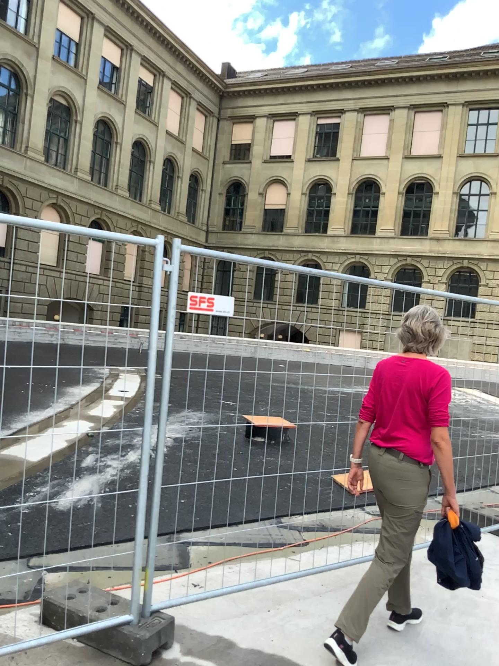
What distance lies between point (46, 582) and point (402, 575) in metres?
1.86

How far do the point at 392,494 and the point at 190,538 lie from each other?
1.78m

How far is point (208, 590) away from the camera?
3160mm

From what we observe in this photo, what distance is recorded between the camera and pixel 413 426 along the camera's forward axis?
109 inches

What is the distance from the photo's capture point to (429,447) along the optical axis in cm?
271

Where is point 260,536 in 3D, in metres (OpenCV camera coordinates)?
(0.07, 1.55, 4.16)

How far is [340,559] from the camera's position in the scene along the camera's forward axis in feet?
12.4

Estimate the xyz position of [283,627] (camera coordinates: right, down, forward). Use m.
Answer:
(0.17, 1.58, 2.93)

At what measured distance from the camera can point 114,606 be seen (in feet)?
9.05

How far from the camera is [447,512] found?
2.69m

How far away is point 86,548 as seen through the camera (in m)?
3.54

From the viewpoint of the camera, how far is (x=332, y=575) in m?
3.52

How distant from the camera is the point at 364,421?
3.04 meters

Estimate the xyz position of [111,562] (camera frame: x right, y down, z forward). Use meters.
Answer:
(-0.88, 1.46, 3.47)
